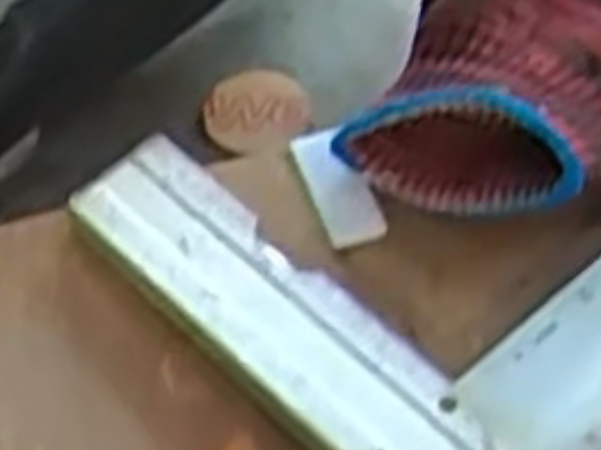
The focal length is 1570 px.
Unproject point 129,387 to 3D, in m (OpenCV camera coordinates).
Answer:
(-0.045, 0.043, 0.410)

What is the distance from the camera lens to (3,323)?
424 mm

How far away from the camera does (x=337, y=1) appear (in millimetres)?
524

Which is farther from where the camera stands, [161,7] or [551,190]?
[161,7]

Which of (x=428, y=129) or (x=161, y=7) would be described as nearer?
(x=428, y=129)

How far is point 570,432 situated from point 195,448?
0.307ft

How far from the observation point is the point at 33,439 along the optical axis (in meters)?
0.400

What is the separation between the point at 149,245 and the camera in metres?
0.423

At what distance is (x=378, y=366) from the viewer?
400 millimetres

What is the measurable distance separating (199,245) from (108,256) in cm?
2.5

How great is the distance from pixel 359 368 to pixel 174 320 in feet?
0.171

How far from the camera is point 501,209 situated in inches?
16.79

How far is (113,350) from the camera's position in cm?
41.8

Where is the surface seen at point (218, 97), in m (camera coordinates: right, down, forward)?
(-0.026, -0.040, 0.492)

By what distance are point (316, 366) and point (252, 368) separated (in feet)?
0.054

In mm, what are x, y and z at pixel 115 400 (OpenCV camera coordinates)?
(-48, 46, 407)

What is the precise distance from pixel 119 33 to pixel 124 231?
8.7 cm

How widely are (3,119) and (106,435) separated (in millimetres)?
118

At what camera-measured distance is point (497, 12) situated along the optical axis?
18.37 inches

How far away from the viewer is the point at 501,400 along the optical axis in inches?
15.53
